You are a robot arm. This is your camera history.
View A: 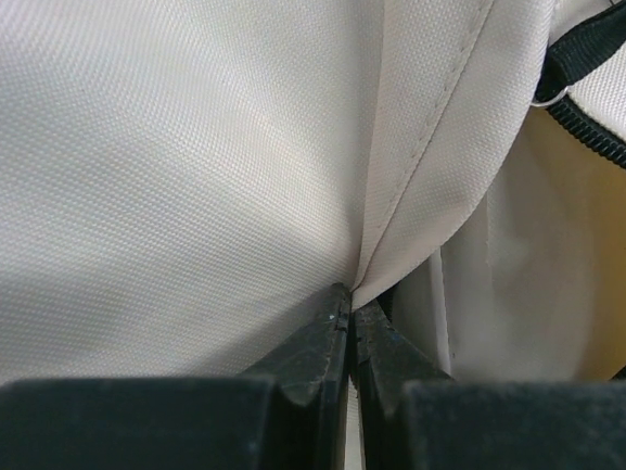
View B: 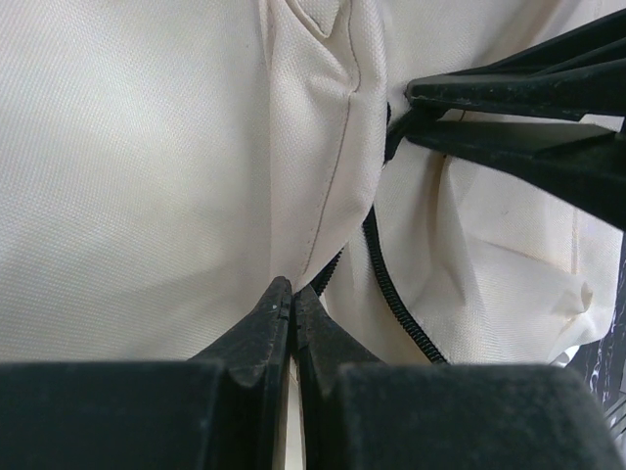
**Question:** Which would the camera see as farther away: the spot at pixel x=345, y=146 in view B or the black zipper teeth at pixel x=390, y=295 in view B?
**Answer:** the black zipper teeth at pixel x=390, y=295 in view B

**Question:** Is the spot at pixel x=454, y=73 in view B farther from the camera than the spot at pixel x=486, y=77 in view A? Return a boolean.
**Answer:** true

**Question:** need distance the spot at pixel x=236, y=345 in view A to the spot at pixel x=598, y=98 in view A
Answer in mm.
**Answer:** 114 mm

